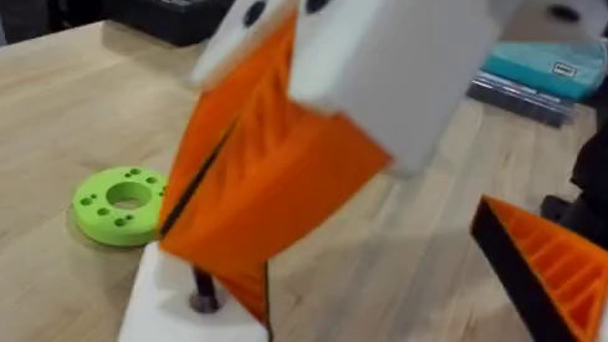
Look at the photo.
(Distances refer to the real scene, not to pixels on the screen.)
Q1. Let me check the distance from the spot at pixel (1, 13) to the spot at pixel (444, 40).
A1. I get 3.407 m.

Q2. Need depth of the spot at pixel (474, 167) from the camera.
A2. The camera is 0.595 m from the spot at pixel (474, 167).

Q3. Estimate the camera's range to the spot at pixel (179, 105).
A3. Its depth is about 0.565 m.

